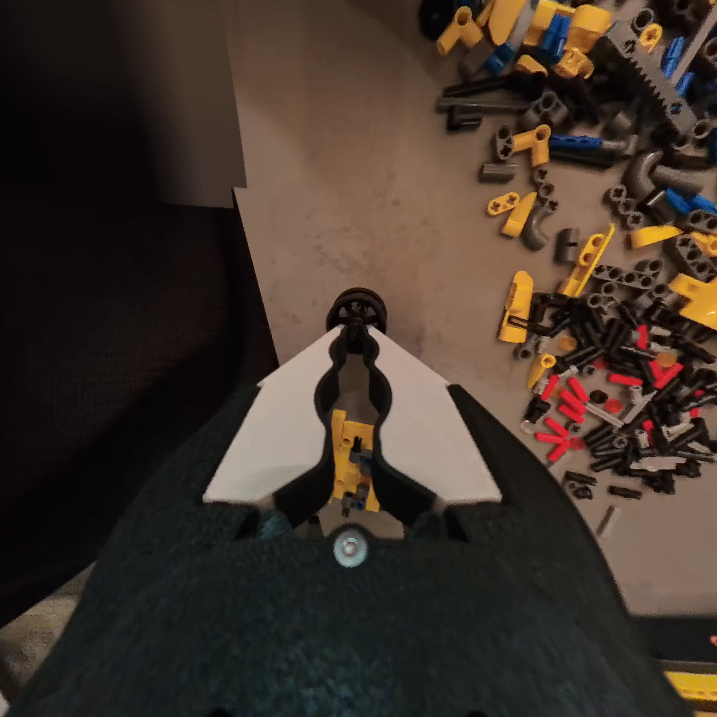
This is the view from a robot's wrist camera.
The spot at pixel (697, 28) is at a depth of 128 millimeters.
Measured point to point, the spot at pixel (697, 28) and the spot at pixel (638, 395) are 165 millimeters apart.
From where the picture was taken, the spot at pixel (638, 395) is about 165 millimeters away.
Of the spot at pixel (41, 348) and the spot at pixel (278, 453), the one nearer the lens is the spot at pixel (278, 453).
